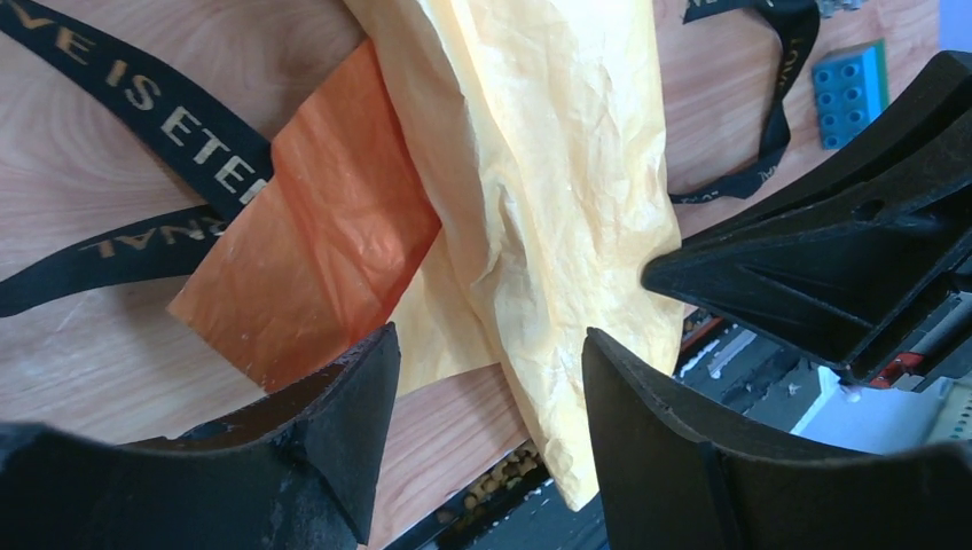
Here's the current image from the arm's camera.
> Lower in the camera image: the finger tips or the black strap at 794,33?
the finger tips
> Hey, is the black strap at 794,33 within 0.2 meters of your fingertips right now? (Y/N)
N
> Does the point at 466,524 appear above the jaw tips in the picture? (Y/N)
N
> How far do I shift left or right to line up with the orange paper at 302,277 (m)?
0.054 meters left
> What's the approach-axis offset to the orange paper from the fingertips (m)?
0.009 meters
